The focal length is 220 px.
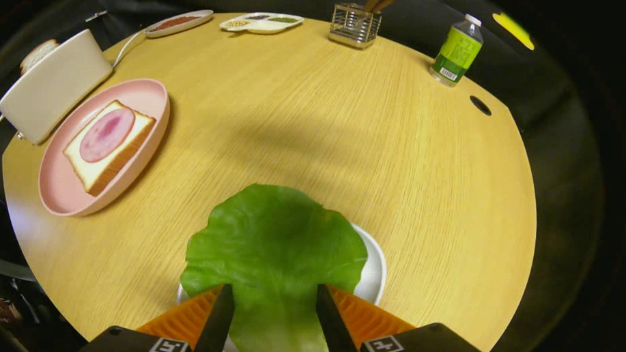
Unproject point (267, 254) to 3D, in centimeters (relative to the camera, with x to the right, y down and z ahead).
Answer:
(-3.0, 6.0, 14.0)

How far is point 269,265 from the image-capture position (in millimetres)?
137

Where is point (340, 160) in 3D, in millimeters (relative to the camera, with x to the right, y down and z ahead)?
(26, -17, 212)

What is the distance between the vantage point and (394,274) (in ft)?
0.53

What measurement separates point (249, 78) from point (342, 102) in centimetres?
12.8

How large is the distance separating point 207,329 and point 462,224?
242 mm

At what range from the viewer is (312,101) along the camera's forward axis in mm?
250

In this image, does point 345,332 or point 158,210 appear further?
point 158,210

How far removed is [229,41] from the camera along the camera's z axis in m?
0.33

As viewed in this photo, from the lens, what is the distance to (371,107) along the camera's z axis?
25.5 cm

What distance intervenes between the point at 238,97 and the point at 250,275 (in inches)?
8.84

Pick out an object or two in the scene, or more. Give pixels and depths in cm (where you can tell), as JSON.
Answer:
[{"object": "lettuce leaf", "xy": [272, 252], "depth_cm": 14.1}, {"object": "pink plate", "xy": [61, 191]}, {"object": "white tray", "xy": [375, 273], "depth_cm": 15.6}]

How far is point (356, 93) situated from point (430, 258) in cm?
23.1

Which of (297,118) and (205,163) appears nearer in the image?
(205,163)

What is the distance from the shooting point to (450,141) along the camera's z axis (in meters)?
0.25

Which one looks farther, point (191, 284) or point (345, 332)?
point (191, 284)

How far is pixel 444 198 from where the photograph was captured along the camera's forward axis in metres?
0.20

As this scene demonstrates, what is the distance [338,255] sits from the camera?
146mm
